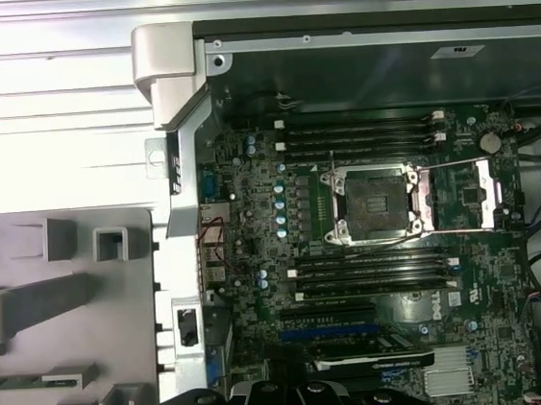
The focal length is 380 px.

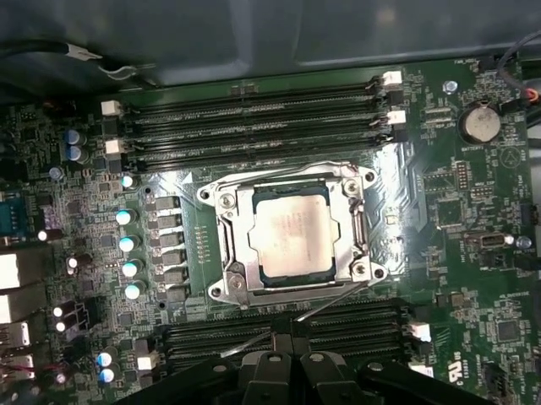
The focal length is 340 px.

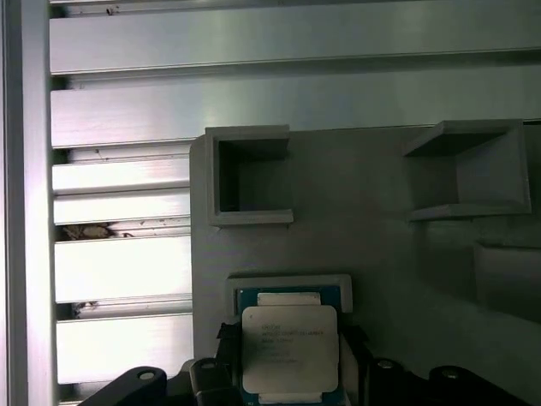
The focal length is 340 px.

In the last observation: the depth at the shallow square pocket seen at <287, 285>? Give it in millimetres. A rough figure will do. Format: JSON {"result_mm": 155}
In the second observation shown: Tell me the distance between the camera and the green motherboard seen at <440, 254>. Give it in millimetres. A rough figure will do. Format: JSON {"result_mm": 197}
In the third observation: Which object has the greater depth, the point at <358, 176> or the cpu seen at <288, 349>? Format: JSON {"result": "point at <358, 176>"}
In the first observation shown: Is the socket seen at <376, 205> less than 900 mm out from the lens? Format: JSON {"result": true}
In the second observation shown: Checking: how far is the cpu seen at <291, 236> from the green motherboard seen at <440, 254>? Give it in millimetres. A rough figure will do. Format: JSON {"result_mm": 90}
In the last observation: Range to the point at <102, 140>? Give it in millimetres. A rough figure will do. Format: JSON {"result_mm": 177}
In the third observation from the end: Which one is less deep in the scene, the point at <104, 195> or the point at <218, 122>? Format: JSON {"result": "point at <218, 122>"}
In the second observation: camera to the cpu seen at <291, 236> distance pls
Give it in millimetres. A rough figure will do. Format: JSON {"result_mm": 186}
